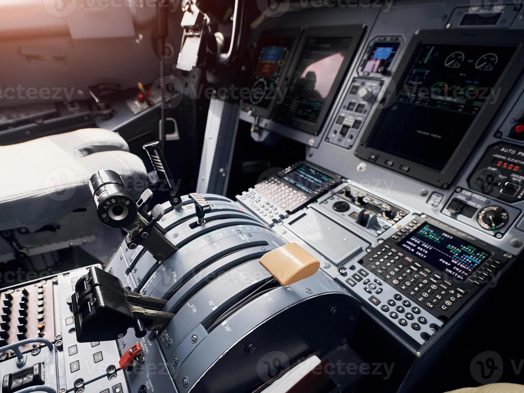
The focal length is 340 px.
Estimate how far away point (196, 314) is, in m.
0.35
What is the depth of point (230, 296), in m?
0.35
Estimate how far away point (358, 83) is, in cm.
63.5
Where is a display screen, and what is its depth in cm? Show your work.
Pixel: (439, 101)
Opposite edges: (390, 154), (490, 46)
Size in the image = √((490 - 390)² + (154 - 46)²) = 147 px
Physical size ≈ 22.6 cm
Depth = focal length × physical size / size in the image = 340 × 22.6 / 147 = 52.3 cm
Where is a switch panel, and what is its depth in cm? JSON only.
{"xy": [24, 316], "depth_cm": 43.7}
